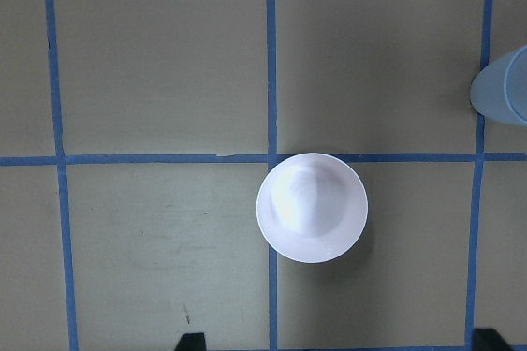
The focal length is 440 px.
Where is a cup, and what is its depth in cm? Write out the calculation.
Pixel: (313, 201)
Edge pixels: (256, 207), (367, 207)
Size in pixels = 367 - 256 = 111 px
Real size ≈ 12.0 cm
Depth = focal length * real size / size in pixels = 440 * 12.0 / 111 = 47.6 cm
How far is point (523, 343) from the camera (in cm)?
54.8
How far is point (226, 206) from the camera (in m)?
0.51
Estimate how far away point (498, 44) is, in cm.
48.7
